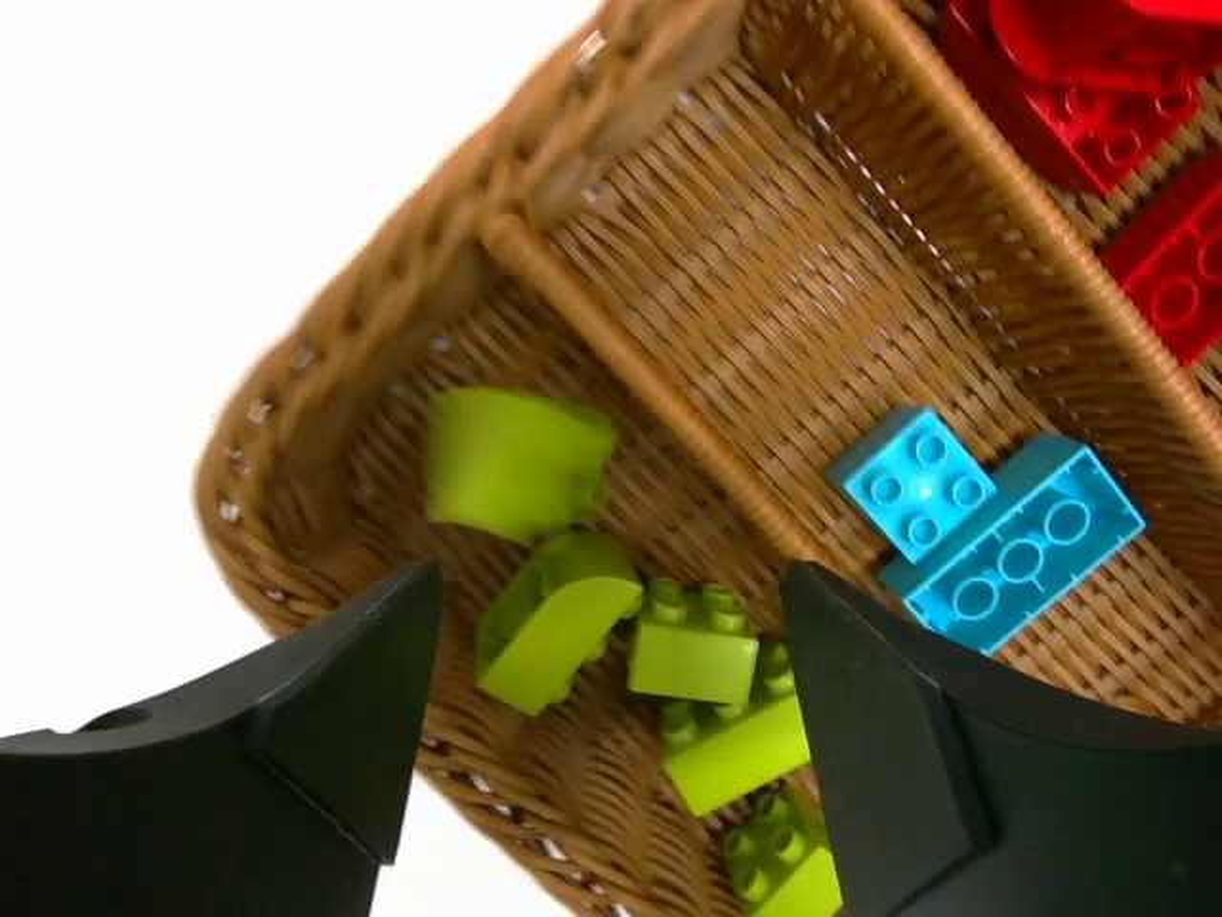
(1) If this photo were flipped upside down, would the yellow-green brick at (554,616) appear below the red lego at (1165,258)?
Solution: No
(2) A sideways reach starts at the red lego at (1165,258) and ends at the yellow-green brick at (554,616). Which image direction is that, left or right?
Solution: Left
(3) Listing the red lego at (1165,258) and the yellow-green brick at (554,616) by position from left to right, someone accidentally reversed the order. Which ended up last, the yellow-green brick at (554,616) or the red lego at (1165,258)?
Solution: The yellow-green brick
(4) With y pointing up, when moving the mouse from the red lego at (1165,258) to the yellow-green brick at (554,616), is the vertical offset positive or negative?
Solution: Negative
